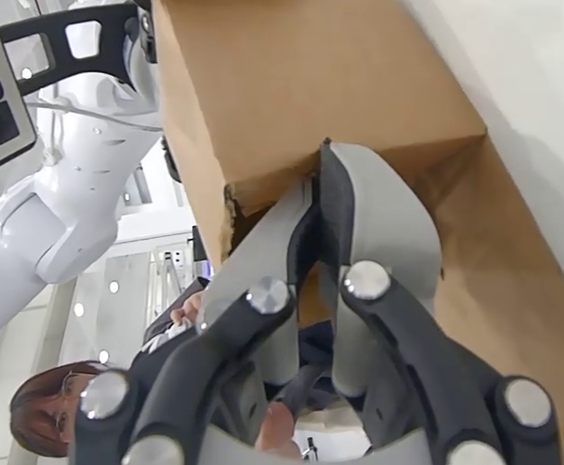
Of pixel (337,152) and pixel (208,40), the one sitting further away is pixel (208,40).
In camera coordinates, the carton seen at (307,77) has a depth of 129 millimetres.
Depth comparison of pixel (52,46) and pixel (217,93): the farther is pixel (52,46).
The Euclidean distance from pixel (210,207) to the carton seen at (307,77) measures 50 millimetres.
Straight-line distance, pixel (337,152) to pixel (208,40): 63 millimetres.
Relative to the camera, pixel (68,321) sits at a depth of 6074 millimetres.
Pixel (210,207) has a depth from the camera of 131 millimetres.
